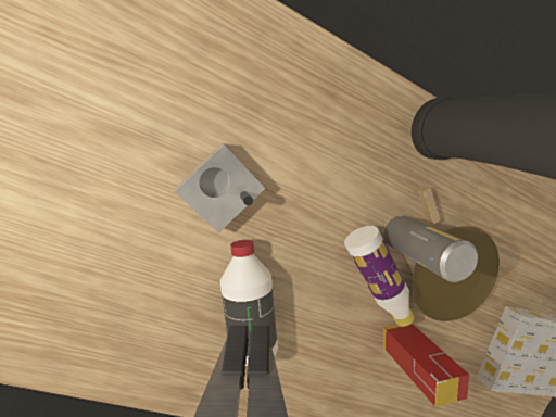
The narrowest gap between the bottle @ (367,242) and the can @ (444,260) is 0.4 inches.
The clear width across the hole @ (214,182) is 1.5 inches.
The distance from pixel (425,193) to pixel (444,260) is 5.5 inches.
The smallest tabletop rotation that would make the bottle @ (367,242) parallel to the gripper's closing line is 59°.
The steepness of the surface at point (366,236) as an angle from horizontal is 89°.
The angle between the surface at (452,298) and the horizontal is 0°.
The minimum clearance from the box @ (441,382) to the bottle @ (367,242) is 0.8 inches.
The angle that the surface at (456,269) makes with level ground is 0°.
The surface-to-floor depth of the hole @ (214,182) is 1.2 inches.
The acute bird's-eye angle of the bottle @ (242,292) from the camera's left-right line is 85°.
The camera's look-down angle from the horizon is 71°.
